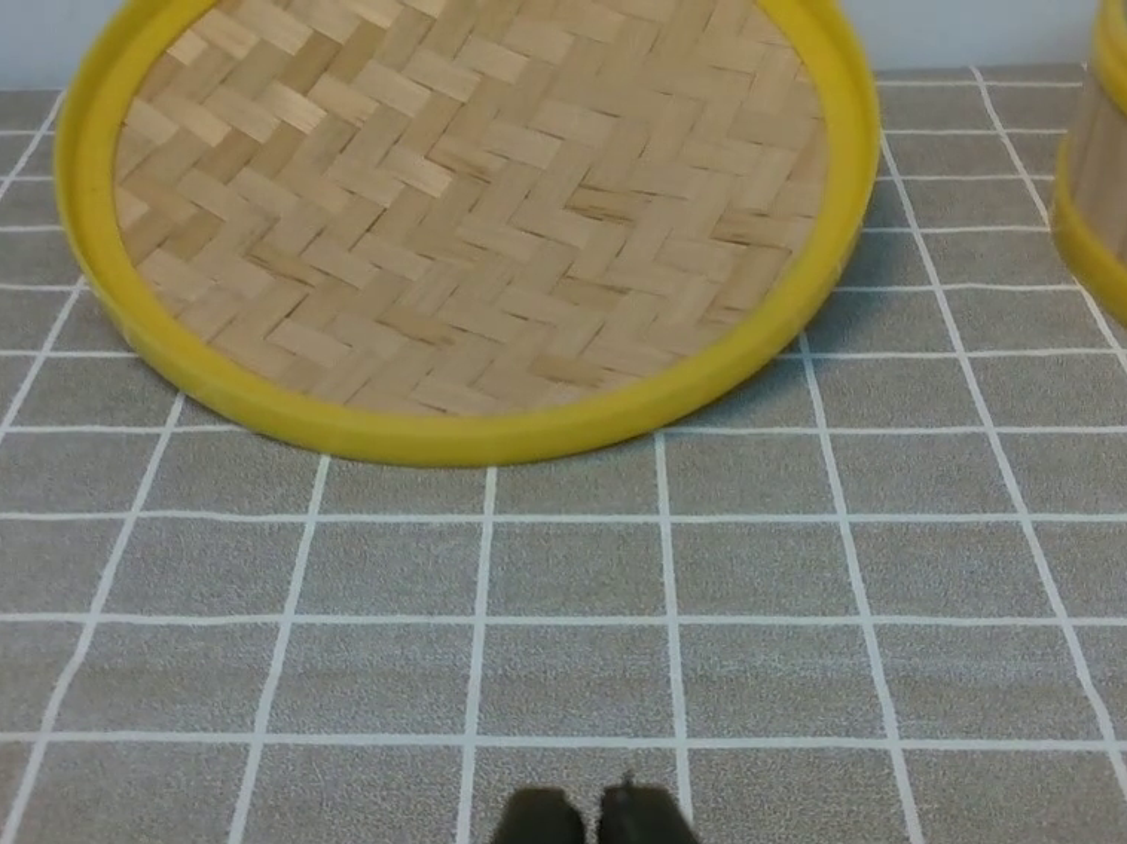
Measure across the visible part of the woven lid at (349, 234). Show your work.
Actual span ≈ 23.5 cm
Endpoints: (67, 234), (858, 234)
Apparent span = 858 - 67 = 791 px
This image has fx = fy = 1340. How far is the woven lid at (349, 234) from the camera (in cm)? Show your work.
Depth = focal length × actual span / apparent span = 1340 × 23.5 / 791 = 39.8 cm
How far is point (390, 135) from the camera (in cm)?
45.2
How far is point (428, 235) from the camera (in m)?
0.430
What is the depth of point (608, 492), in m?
0.362
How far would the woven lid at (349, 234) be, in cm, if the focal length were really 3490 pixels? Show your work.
Depth = focal length × actual span / apparent span = 3490 × 23.5 / 791 = 103.7 cm
